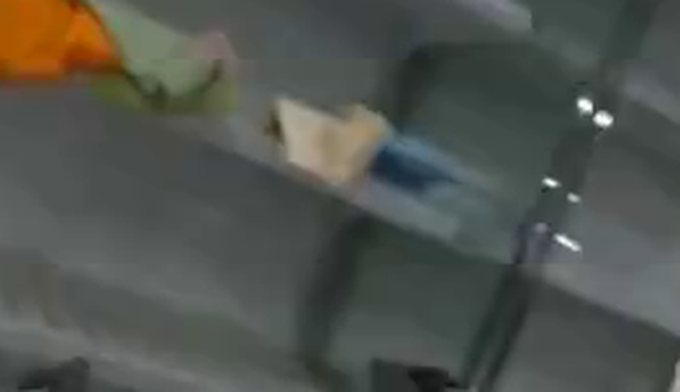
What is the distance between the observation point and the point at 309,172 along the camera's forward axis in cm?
119.3

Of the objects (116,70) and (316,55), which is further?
(316,55)

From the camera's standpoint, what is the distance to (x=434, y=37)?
1.623m

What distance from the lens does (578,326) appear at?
6.655ft

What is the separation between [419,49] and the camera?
1.660 meters

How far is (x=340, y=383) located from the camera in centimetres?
158.9

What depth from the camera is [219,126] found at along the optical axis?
1.163m

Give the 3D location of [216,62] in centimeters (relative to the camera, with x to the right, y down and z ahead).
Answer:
(-15.8, -16.9, 106.0)

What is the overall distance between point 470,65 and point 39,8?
810 millimetres

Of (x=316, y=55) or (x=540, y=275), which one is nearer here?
(x=540, y=275)

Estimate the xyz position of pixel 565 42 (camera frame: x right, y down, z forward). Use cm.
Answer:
(33.1, -23.4, 135.2)

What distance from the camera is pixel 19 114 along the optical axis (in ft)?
4.444

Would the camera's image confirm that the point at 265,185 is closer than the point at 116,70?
No

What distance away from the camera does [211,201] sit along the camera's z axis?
1543 millimetres

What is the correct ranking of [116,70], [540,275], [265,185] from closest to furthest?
[116,70]
[540,275]
[265,185]

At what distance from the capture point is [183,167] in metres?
1.504

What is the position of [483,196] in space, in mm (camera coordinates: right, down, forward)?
(216, -1, 1393)

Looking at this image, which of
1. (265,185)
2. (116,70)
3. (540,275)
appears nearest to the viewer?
(116,70)

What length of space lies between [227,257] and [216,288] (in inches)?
2.42

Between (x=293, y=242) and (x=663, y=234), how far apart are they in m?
0.928

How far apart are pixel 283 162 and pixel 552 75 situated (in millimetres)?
458

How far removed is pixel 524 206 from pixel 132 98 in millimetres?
604

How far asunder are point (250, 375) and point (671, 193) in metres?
1.129
